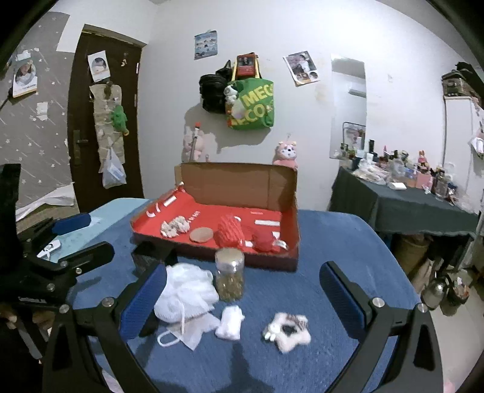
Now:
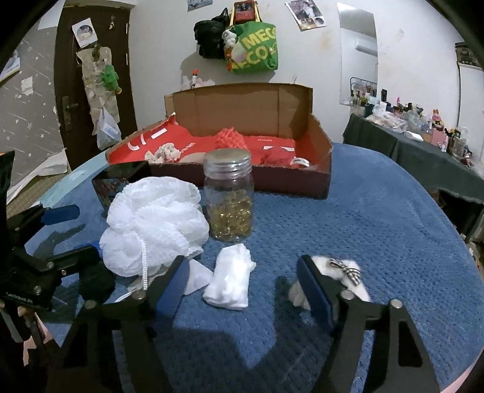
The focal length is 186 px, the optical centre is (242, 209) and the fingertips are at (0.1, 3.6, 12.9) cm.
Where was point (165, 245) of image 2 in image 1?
[194, 306]
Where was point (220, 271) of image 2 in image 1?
[224, 320]
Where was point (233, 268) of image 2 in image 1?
[231, 319]
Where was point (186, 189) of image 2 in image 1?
[206, 276]
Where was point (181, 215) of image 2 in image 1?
[204, 292]
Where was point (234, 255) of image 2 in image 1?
[232, 312]
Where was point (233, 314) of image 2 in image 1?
[231, 343]
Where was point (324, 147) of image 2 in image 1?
[295, 239]
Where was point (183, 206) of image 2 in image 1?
[205, 286]
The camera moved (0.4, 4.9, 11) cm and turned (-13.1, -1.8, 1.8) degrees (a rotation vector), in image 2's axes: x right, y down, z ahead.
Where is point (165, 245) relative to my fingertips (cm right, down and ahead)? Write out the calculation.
Match in image 1: (194, 306)
Lens distortion: too large to triangulate
Depth by eye ≈ 11.4 cm
Right of the camera ≈ -5.1 cm
Down from the camera ≈ 2.4 cm
From the fingertips = (right, down, depth) - fingertips = (-5.1, 2.4, 11.4) - (0.1, 3.6, 12.9) = (-5.2, -1.2, -1.5) cm
Between the fingers? no
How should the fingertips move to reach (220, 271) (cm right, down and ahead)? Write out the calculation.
Match in image 1: (224, 320)
Lens distortion: too large to triangulate
Depth by eye ≈ 12.8 cm
Right of the camera ≈ -1.6 cm
Down from the camera ≈ 4.4 cm
From the fingertips = (right, down, depth) - fingertips = (-1.6, 4.4, 12.8) - (0.1, 3.6, 12.9) = (-1.7, 0.8, -0.1) cm
Between the fingers? yes
